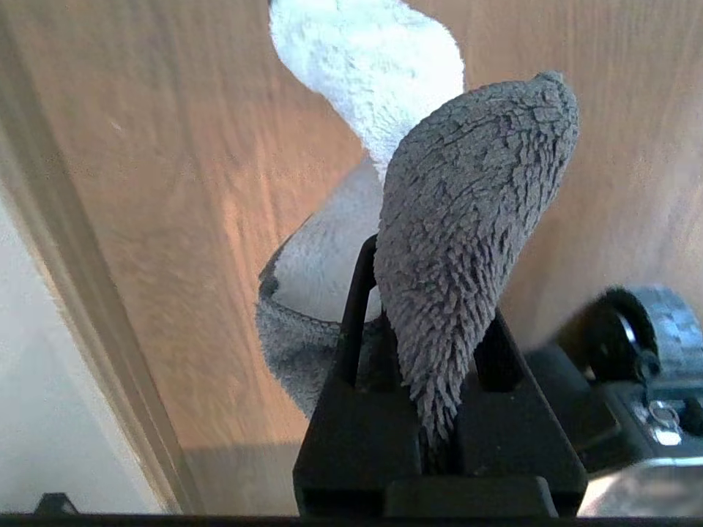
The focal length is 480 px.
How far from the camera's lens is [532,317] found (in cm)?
58.8

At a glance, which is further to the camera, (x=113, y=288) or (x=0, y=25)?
(x=113, y=288)

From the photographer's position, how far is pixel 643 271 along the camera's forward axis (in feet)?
1.810

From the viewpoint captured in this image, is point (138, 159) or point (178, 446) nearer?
point (138, 159)

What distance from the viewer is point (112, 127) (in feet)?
1.416

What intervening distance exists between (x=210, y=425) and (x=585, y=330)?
527 mm

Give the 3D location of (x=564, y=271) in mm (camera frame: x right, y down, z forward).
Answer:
(250, 10, 549)

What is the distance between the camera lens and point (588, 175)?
47.7 cm

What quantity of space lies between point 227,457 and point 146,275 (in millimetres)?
355

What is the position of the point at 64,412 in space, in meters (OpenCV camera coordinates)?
(-0.278, 0.145, 0.470)

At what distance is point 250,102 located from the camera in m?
0.424

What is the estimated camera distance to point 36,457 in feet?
1.408

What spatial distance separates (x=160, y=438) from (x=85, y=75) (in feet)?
1.513

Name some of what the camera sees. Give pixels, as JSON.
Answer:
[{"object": "cloth", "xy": [474, 189]}]

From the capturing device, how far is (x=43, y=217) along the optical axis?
41.6 centimetres

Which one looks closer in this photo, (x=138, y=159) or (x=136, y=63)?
(x=136, y=63)

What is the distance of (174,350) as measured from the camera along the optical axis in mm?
593

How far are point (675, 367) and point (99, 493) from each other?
0.621m
